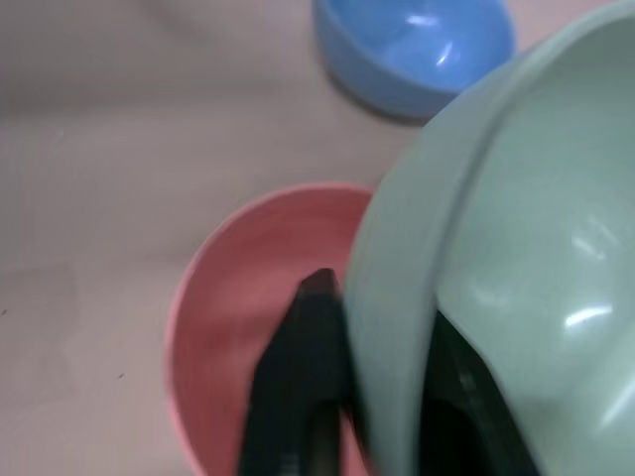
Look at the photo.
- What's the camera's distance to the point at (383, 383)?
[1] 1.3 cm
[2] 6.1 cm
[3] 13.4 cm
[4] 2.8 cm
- [2]
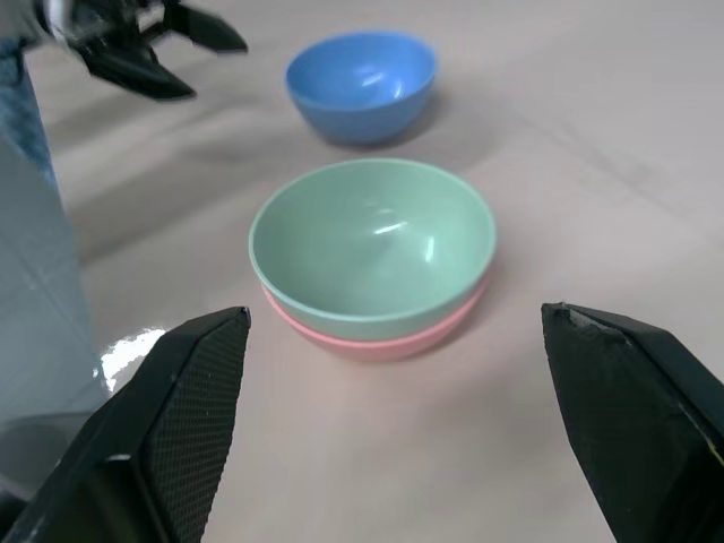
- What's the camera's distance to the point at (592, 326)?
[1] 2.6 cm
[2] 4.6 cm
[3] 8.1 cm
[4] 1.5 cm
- [3]
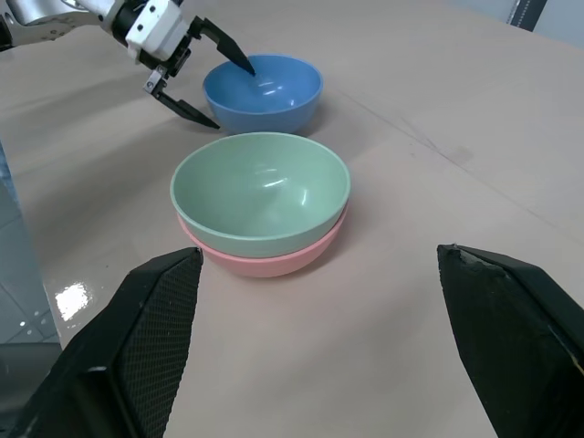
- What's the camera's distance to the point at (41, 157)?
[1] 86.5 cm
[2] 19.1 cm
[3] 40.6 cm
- [3]
